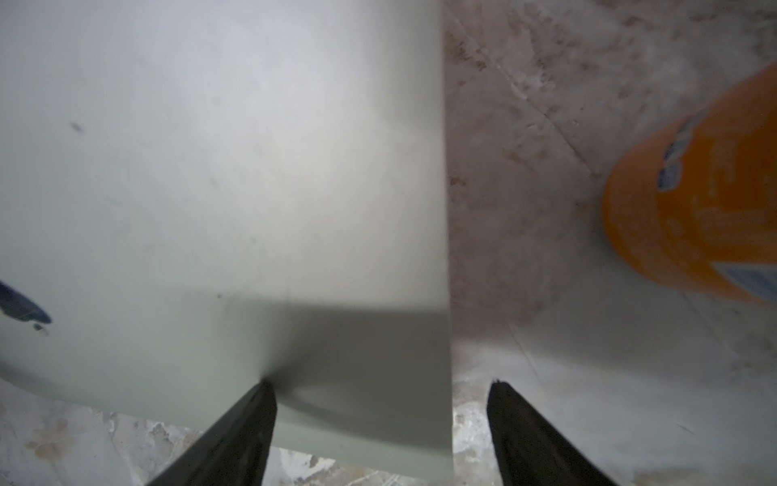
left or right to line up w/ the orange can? right
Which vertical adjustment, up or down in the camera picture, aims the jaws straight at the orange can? up
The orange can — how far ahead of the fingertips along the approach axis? about 12 millimeters
